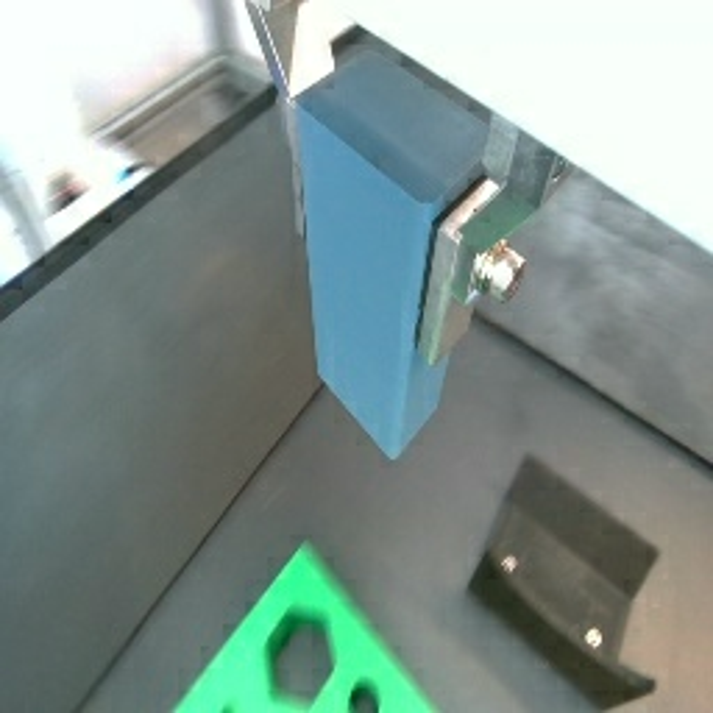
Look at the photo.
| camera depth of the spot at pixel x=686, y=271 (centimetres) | 43.4 |
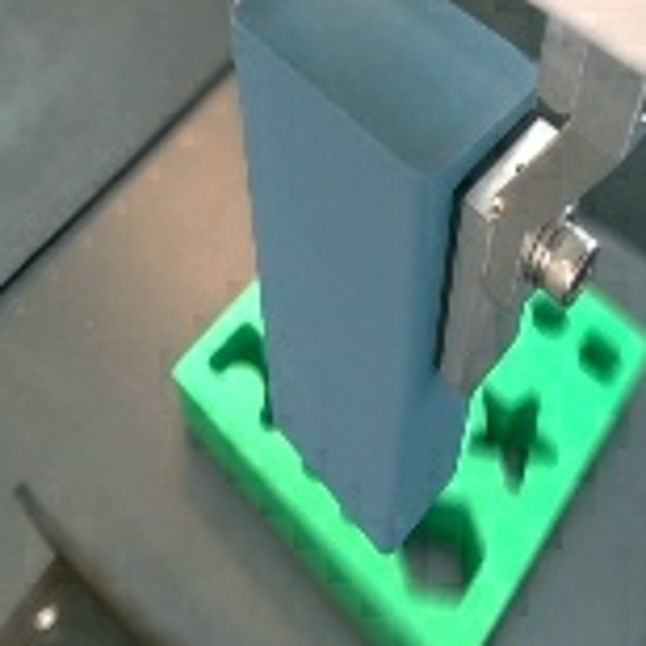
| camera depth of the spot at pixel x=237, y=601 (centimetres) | 40.9 |
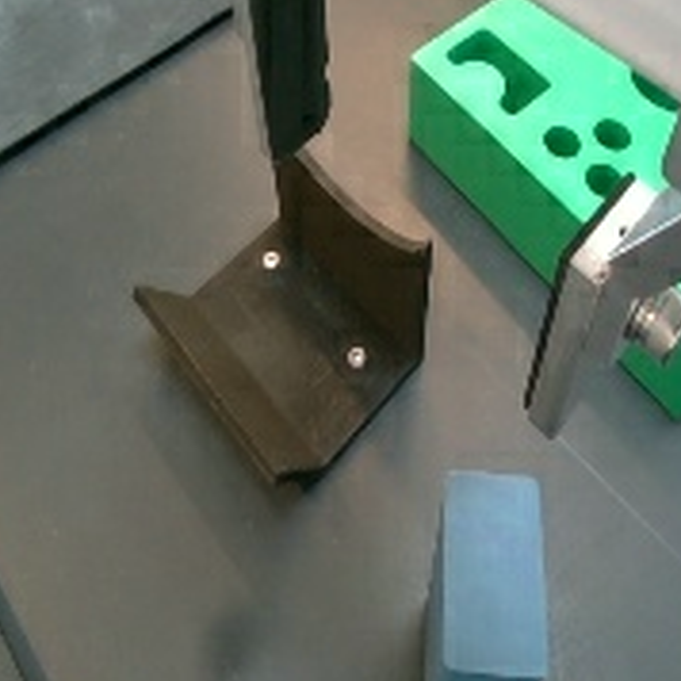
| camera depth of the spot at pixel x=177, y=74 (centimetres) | 47.0 |
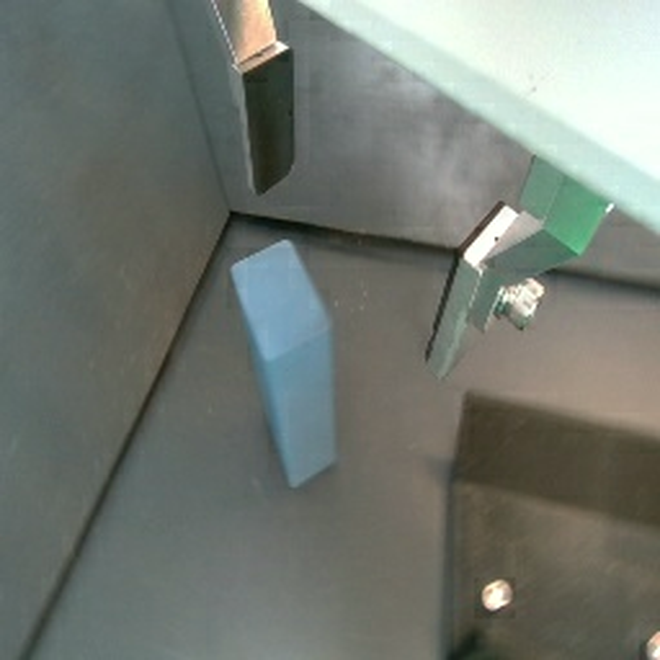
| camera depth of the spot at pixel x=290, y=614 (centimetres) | 21.5 |
